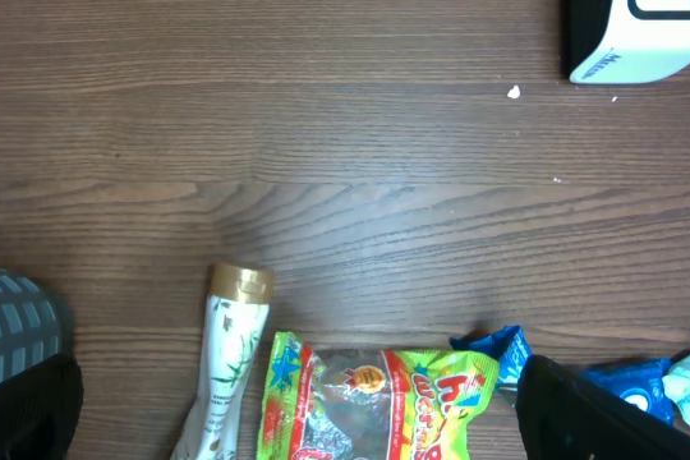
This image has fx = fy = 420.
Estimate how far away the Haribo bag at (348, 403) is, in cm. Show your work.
Physical size ≈ 16.1 cm
Opposite edges: (264, 395), (474, 416)
Size in the image = √((474 - 264)² + (416 - 395)²) = 211 px
Distance from the camera = focal length · physical size / size in the image = 420 · 16.1 / 211 = 32.0 cm
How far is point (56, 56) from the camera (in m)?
0.36
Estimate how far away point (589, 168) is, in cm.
36.0
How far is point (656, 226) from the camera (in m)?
0.36
